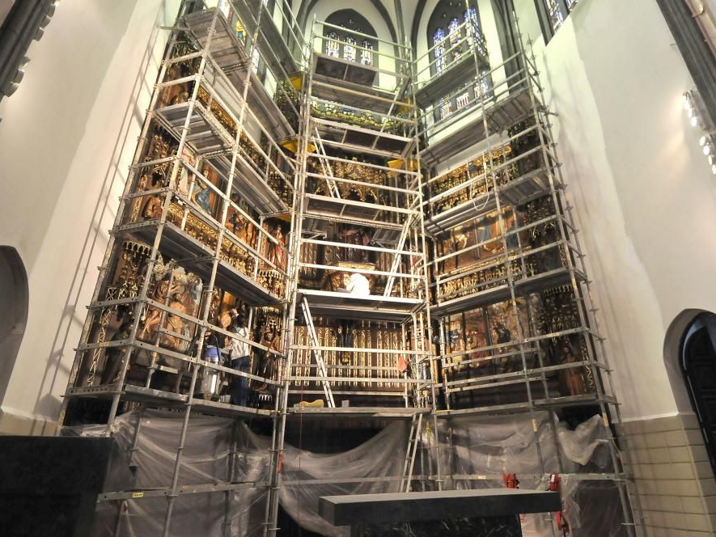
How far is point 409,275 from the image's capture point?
9774mm

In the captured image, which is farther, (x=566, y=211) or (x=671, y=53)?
(x=566, y=211)

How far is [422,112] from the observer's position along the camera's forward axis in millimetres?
13603

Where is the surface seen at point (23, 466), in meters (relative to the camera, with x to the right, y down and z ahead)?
(-1.33, 0.79, 1.80)

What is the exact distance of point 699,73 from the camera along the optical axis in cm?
652

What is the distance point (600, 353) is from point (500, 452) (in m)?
2.68

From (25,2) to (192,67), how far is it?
4.70 m

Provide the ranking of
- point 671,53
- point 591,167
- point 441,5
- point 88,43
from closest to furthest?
point 88,43
point 671,53
point 591,167
point 441,5

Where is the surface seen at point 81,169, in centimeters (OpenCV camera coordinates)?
(-368, -132, 600)

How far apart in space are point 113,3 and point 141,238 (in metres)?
3.51

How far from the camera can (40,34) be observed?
442cm

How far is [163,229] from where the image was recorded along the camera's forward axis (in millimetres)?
6442

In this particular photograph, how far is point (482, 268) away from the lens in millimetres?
9935

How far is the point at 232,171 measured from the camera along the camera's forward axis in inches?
308

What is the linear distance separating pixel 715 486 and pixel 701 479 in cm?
37

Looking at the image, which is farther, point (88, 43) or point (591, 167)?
point (591, 167)

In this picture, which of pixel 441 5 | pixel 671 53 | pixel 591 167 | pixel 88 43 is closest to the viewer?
pixel 88 43

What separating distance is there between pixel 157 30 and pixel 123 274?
439cm

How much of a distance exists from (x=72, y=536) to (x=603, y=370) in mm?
8512

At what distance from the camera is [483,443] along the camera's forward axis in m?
8.71

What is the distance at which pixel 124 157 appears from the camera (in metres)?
6.88

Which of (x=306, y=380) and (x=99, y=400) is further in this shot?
(x=306, y=380)

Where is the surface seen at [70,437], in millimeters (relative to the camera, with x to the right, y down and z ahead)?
(-1170, 692, 1838)
